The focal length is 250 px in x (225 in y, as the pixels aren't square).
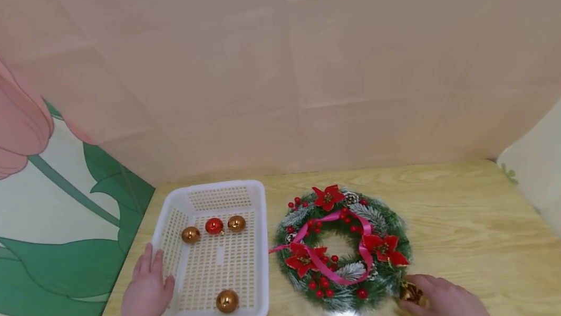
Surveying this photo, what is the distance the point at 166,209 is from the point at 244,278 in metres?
0.268

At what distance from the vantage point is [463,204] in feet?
2.141

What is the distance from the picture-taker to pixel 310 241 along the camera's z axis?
0.612 meters

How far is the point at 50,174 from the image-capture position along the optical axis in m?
0.475

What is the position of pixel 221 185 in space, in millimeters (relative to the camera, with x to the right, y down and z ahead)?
(-153, 78, 634)

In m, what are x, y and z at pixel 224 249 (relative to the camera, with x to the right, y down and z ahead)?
(-0.140, 0.256, 0.614)

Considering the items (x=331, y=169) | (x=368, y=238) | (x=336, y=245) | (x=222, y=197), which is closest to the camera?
(x=368, y=238)

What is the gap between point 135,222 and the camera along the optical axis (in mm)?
689

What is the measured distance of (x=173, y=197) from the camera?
0.632 metres

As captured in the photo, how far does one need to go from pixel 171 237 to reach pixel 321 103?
0.500 metres

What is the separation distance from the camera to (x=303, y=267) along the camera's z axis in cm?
51.0

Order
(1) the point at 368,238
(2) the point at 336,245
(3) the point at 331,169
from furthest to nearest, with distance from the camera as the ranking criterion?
1. (3) the point at 331,169
2. (2) the point at 336,245
3. (1) the point at 368,238

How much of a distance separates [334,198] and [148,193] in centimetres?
56.7

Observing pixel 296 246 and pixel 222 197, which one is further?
pixel 222 197

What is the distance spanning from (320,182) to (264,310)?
0.413 m

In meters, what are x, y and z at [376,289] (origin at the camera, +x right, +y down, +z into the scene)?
(0.178, 0.272, 0.475)

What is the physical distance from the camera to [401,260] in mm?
495

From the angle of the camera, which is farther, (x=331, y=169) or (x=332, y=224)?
(x=331, y=169)

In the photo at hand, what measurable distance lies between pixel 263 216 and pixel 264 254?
9.0cm

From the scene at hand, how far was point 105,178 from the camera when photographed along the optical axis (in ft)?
1.944

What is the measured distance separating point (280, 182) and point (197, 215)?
26.6cm

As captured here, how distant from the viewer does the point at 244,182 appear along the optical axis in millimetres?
640
